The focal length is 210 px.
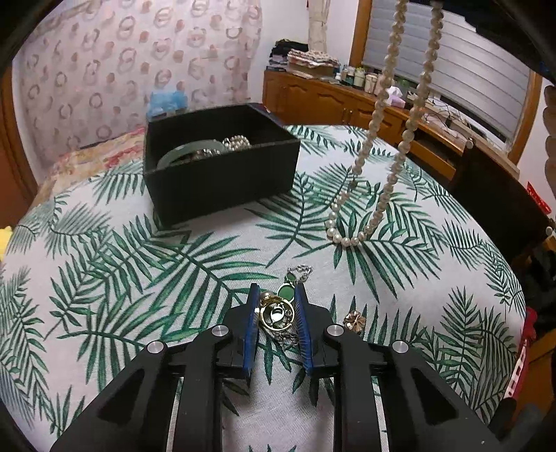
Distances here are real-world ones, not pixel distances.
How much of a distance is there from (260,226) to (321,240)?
2.02 inches

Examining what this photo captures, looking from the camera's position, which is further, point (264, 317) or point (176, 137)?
point (176, 137)

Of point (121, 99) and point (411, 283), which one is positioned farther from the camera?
point (121, 99)

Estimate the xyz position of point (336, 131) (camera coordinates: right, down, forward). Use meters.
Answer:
(0.106, -0.189, 0.343)

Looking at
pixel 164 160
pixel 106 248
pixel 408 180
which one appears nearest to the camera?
pixel 106 248

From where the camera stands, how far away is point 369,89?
3.977 feet

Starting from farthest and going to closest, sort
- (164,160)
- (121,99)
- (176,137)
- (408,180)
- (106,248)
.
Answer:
(121,99), (408,180), (176,137), (164,160), (106,248)

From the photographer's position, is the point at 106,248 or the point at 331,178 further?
the point at 331,178

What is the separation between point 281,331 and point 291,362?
2.0 cm

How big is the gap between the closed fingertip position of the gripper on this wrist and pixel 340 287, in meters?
0.048

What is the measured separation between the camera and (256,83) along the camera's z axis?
1751mm

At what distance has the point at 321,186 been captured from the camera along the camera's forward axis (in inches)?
8.76

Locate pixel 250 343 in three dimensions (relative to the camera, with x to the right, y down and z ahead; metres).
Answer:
(-0.011, 0.042, 0.077)

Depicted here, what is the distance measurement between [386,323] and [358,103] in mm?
1401

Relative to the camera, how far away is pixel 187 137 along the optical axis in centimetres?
22.3

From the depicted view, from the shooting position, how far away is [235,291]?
138 millimetres

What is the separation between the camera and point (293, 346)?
0.386ft

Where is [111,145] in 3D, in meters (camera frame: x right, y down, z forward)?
(-0.952, -0.518, 0.860)

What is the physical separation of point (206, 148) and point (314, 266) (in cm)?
16.4

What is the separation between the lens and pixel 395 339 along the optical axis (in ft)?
0.401

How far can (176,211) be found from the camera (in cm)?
15.8

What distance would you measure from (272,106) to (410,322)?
7.171 feet

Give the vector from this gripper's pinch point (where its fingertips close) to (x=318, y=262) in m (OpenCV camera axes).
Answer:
(0.031, -0.015, 0.029)

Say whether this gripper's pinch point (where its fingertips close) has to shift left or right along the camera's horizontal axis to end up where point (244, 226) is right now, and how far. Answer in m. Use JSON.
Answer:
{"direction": "left", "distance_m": 0.028}

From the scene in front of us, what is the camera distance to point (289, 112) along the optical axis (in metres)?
1.674

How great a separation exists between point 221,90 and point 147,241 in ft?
6.707

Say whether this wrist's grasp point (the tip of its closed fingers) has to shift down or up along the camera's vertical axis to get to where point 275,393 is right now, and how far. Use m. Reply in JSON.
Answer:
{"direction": "down", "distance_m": 0.054}
